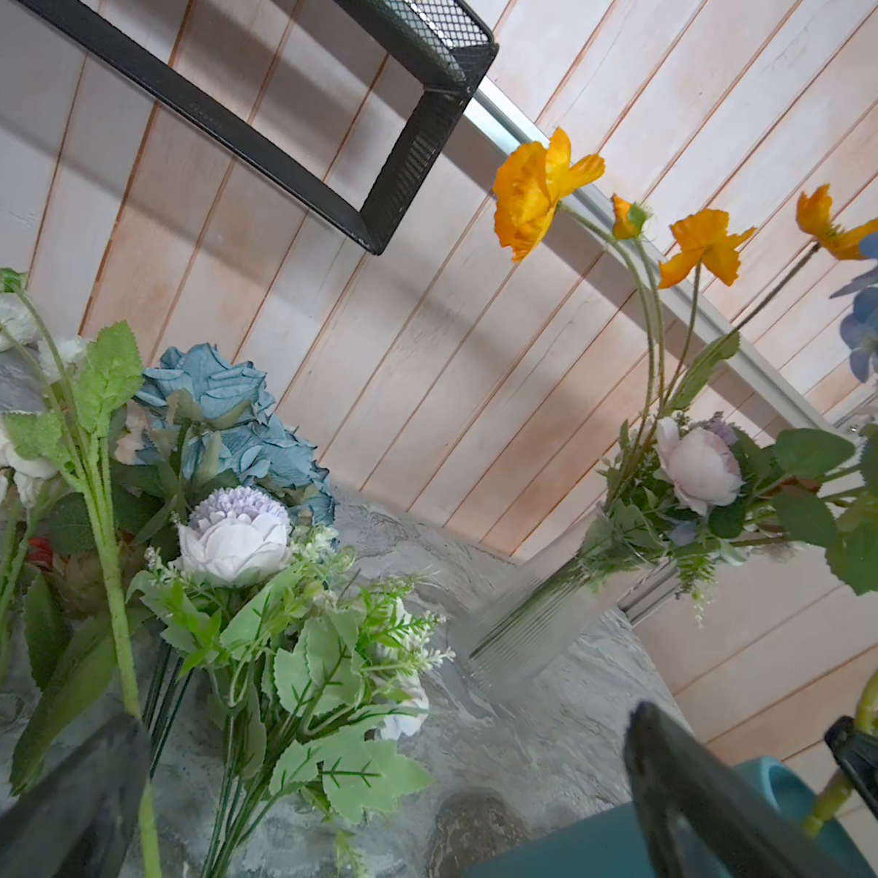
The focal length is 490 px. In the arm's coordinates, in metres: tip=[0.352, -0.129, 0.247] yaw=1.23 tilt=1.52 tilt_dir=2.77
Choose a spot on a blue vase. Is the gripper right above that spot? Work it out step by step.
Blue vase: pixel (594, 849)
Where the gripper would land: below the picture
Offset right in the picture ≈ 0.204 m
Offset up in the picture ≈ 0.066 m
Picture right, in the arm's axes = (cos(yaw), sin(yaw)) = (cos(1.23), sin(1.23)) = (0.334, 0.942)
Picture up, in the arm's axes = (-sin(yaw), cos(yaw)) = (-0.942, 0.334)
Move = offset right × picture right + offset up × picture up = 0.204 × (0.334, 0.942) + 0.066 × (-0.942, 0.334) = (0.006, 0.214) m
New position = tip + move = (0.352, -0.129) + (0.006, 0.214) = (0.358, 0.085) m
Distance to move = √(0.006² + 0.214²) = 0.214 m
Lined up (within 0.02 m)? 0.214 ≥ 0.02, so no
